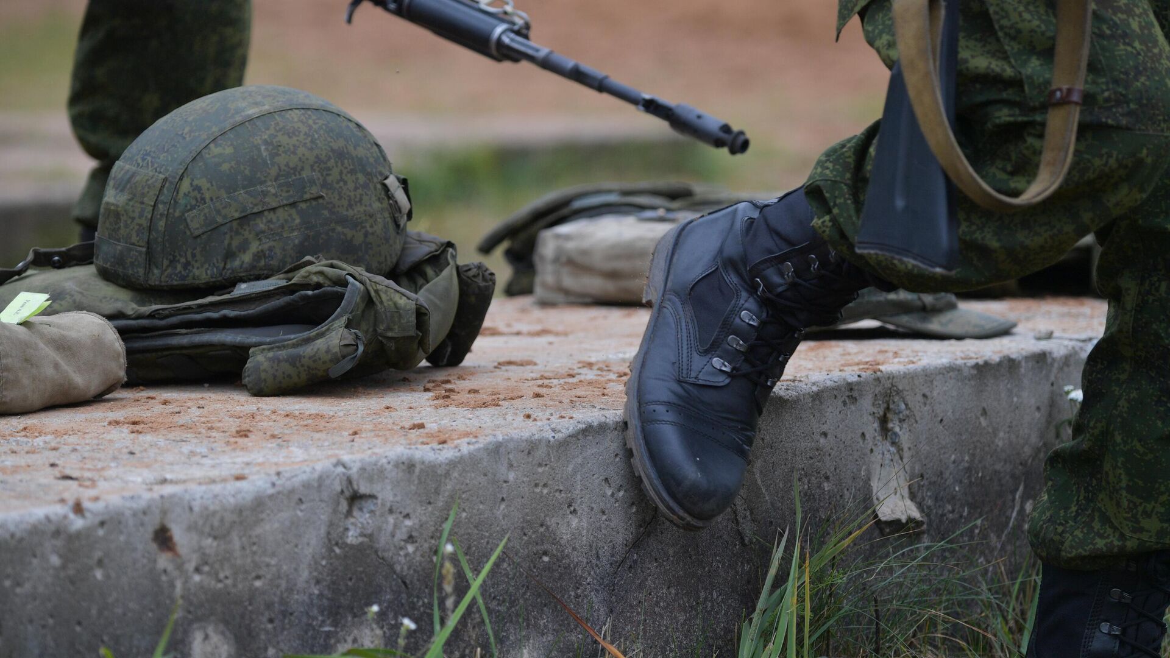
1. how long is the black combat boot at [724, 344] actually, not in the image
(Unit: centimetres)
29
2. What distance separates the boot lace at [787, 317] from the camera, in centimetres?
147
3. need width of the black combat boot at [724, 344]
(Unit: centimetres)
13
